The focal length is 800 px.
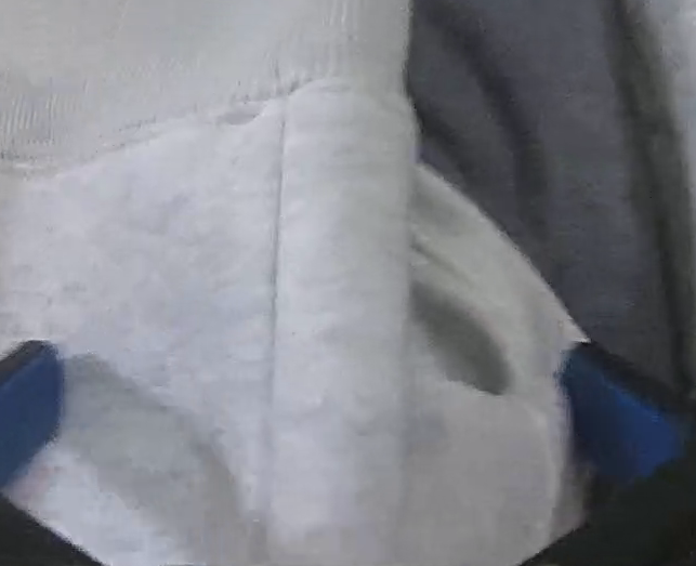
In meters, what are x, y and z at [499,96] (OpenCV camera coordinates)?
(0.033, -0.040, 0.171)

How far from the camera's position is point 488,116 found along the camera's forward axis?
17.0 centimetres

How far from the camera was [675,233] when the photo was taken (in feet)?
0.491

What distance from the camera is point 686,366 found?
140 millimetres

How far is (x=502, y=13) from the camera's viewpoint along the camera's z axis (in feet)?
0.592

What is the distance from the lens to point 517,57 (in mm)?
174

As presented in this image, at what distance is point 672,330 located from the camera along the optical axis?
0.143m

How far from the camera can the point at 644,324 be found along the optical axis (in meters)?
0.142

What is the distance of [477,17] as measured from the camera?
18.3cm

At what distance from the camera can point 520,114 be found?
0.549ft
